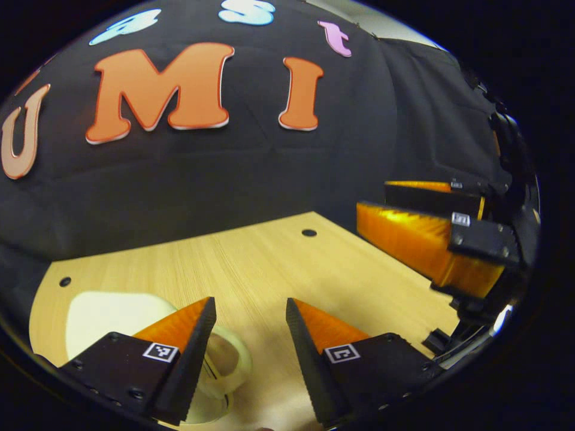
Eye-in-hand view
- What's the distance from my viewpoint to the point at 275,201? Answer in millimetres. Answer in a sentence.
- In this image, the depth of the point at 275,201 is roughly 651 mm.
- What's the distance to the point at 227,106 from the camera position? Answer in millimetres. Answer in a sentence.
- The distance between the lens and the point at 227,106 is 395 mm.
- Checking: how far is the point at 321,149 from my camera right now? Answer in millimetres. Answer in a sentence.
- The estimated depth of the point at 321,149 from the camera is 627 mm.
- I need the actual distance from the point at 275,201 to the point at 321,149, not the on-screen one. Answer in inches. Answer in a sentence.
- The 3D distance between the point at 275,201 and the point at 321,149 comes to 10.5 in.
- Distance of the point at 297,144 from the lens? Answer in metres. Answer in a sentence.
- The camera sees the point at 297,144 at a depth of 0.570 m.
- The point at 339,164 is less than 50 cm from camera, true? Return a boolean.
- False
